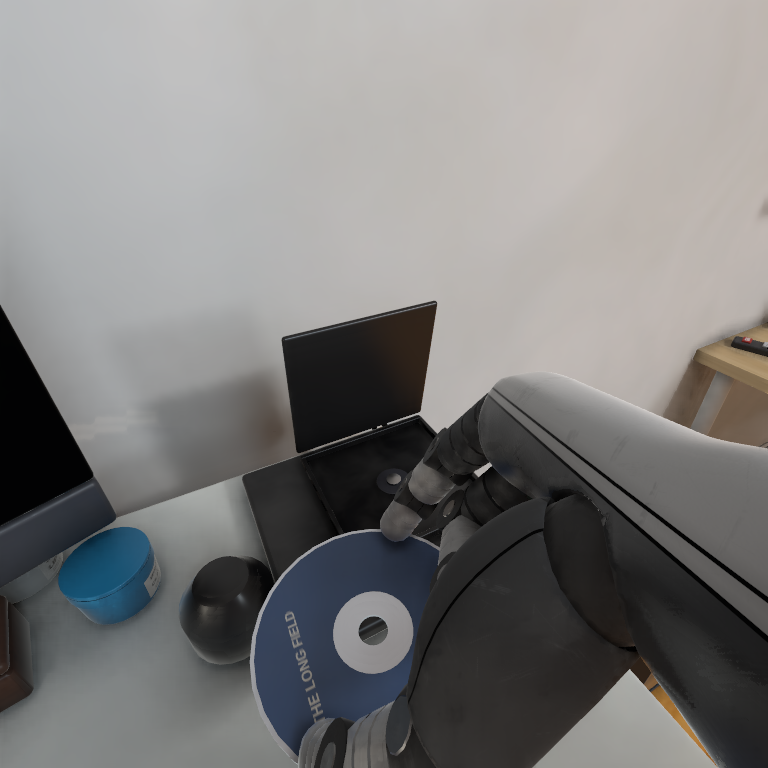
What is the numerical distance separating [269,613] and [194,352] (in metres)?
0.348

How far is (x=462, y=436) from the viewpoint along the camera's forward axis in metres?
0.195

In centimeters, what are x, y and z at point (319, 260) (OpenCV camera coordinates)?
(-7.5, -14.4, 51.2)

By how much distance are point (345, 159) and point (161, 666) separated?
18.80 inches

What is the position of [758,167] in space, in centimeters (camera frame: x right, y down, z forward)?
(68.6, -39.7, 80.6)

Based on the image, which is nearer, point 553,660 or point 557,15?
point 553,660

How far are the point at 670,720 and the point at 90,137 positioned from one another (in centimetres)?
59.6

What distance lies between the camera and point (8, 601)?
0.336 m

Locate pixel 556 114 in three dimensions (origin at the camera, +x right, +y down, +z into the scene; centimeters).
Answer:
(21.9, -34.3, 56.0)

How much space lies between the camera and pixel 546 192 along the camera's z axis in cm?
61.3

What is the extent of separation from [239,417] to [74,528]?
10.01 inches

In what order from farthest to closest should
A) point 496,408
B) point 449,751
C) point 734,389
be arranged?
point 734,389
point 496,408
point 449,751

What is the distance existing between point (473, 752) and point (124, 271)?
46.8 cm

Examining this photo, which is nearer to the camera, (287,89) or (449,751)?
(449,751)

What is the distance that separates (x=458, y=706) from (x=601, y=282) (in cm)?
79.7

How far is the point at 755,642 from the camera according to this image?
0.060 metres

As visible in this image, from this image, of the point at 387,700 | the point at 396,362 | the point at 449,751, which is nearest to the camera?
the point at 449,751

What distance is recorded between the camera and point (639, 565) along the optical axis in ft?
0.254

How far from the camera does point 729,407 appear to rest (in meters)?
1.323

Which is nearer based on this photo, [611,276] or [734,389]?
[611,276]

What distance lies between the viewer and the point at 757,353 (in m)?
1.012

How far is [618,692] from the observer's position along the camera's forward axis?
28.0cm

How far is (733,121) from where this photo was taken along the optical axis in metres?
0.715
